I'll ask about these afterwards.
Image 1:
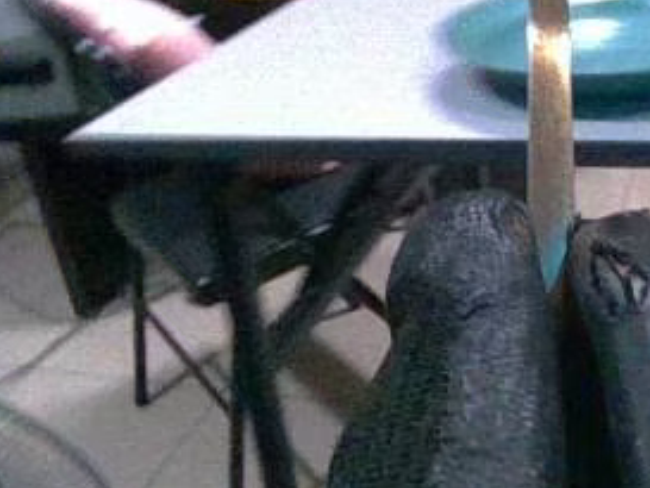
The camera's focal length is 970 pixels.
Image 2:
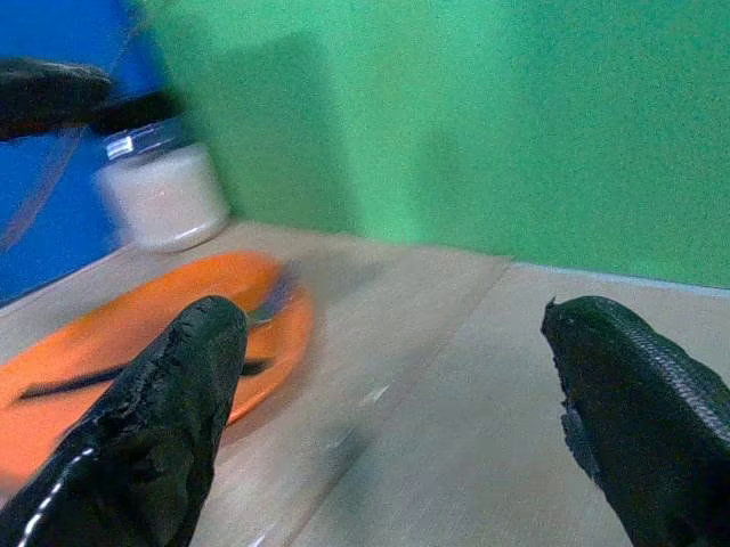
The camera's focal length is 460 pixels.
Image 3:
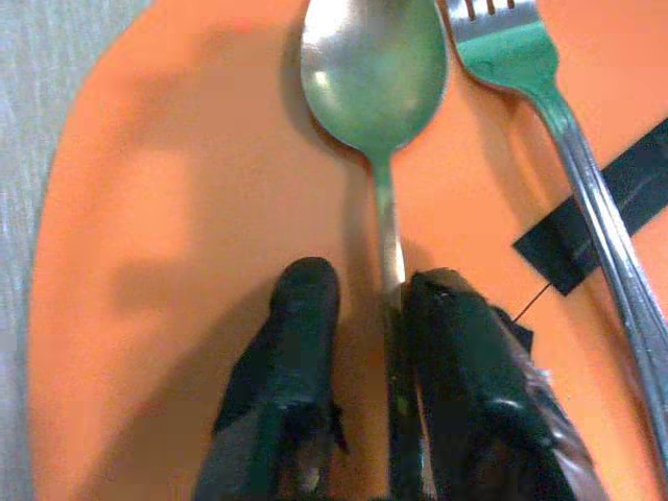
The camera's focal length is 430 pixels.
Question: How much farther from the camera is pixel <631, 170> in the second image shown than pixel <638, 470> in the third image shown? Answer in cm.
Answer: 17.6 cm

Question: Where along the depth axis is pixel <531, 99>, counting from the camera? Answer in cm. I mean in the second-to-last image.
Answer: ~28.5 cm

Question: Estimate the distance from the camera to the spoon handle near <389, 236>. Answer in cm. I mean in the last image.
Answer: ~10.5 cm

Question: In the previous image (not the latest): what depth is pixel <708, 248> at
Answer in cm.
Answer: ~27.1 cm

